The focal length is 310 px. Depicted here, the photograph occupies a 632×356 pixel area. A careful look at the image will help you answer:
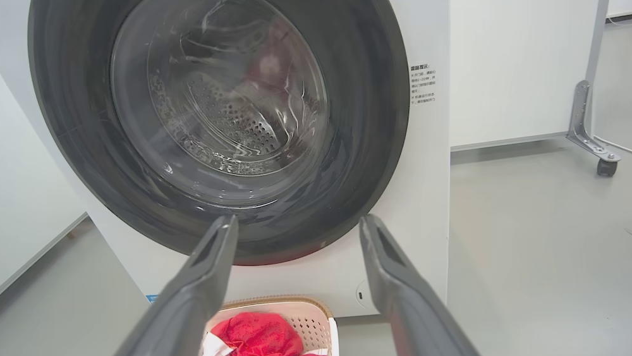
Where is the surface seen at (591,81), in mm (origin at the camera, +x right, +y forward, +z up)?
(836, 974, 294)

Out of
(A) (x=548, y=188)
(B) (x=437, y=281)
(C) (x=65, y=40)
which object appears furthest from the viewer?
(A) (x=548, y=188)

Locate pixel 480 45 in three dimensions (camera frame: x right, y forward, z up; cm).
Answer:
(47.6, 95.8, 38.3)

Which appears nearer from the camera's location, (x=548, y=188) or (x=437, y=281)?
(x=437, y=281)

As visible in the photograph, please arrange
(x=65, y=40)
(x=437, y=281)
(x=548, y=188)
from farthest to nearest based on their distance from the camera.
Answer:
1. (x=548, y=188)
2. (x=437, y=281)
3. (x=65, y=40)

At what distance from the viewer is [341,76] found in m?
0.42

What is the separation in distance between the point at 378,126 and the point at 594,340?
1.732 feet

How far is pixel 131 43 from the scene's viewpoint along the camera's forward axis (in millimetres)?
425

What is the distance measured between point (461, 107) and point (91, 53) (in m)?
0.99

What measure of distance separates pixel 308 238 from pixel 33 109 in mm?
460

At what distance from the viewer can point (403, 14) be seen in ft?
1.31

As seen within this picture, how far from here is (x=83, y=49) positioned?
409 millimetres

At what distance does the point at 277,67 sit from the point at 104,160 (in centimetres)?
30.1

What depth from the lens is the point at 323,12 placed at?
39.0 centimetres

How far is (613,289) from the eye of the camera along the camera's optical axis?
0.58 meters

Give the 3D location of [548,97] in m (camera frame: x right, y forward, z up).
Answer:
(0.727, 1.007, 0.250)

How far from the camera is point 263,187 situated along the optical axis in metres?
0.51

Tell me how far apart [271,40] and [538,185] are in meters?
0.93

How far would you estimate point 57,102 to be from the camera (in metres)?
0.43

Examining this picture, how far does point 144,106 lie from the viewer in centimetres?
47.6

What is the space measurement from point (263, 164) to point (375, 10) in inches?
10.48

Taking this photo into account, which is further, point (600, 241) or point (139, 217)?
point (600, 241)
